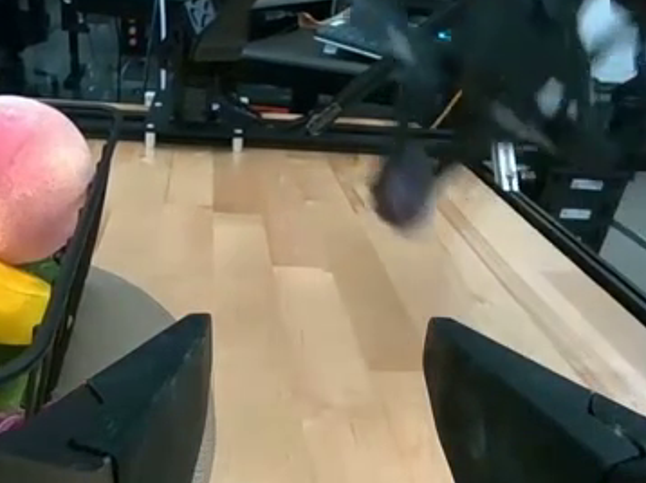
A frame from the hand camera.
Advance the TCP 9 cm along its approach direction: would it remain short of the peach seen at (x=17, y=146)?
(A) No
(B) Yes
(B) Yes
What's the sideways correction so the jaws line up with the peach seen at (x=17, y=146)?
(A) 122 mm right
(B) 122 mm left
(B) 122 mm left
